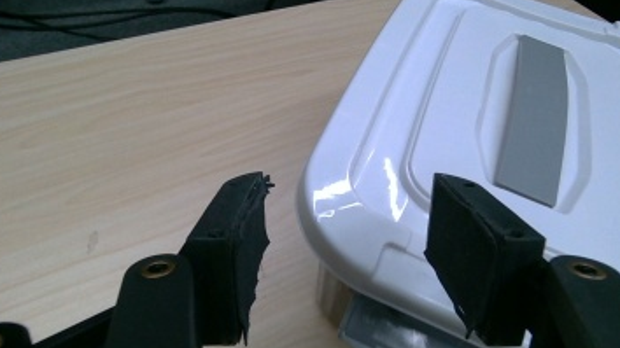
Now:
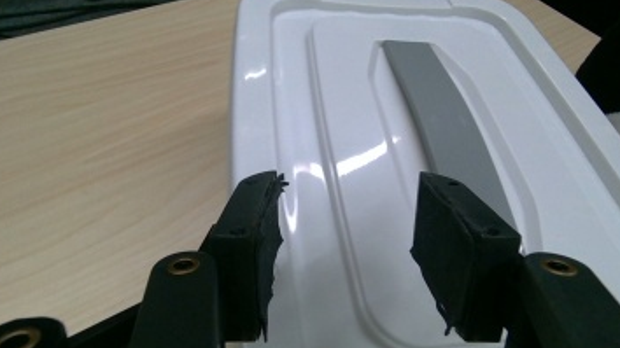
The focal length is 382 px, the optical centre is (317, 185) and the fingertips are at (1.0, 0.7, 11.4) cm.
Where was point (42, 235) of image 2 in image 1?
[170, 219]
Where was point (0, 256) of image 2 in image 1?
[135, 235]
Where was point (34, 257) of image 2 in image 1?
[163, 239]
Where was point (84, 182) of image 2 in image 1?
[203, 174]
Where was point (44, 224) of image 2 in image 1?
[170, 209]
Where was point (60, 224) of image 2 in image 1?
[184, 211]
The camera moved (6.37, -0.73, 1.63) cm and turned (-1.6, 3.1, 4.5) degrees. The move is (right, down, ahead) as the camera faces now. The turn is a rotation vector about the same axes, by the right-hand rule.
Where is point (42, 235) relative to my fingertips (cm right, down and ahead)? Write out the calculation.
In image 1: (170, 219)
Lens distortion: small
With the camera's turn undone = (170, 219) rotated by (1.6, -3.1, -4.5) degrees = (149, 221)
Parallax in x = 149 - 42 = 107 px
Pixels from centre = 149 - 317 = -168 px
Depth = (focal length · move right - pixels from centre · move ahead) / parallax = (382 · 6.37 - (-168) · 1.63) / 107 = (2433.34 - (-273.84)) / 107 = 2707.18 / 107 = 25.3 cm
Right of the camera ≈ -18.4 cm
Down from the camera ≈ 3.3 cm
Offset = (right, down, depth) - fingertips = (-18.4, 3.3, 25.3) - (1.0, 0.7, 11.4) = (-19.4, 2.6, 13.9) cm
Between the fingers? no
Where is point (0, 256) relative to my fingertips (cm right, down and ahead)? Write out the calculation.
In image 1: (135, 235)
Lens distortion: small
With the camera's turn undone = (135, 235) rotated by (1.6, -3.1, -4.5) degrees = (114, 241)
Parallax in x = 114 - 0 = 114 px
Pixels from centre = 114 - 317 = -203 px
Depth = (focal length · move right - pixels from centre · move ahead) / parallax = (382 · 6.37 - (-203) · 1.63) / 114 = (2433.34 - (-330.89)) / 114 = 2764.23 / 114 = 24.2 cm
Right of the camera ≈ -20.3 cm
Down from the camera ≈ 4.5 cm
Offset = (right, down, depth) - fingertips = (-20.3, 4.5, 24.2) - (1.0, 0.7, 11.4) = (-21.3, 3.8, 12.8) cm
Between the fingers? no
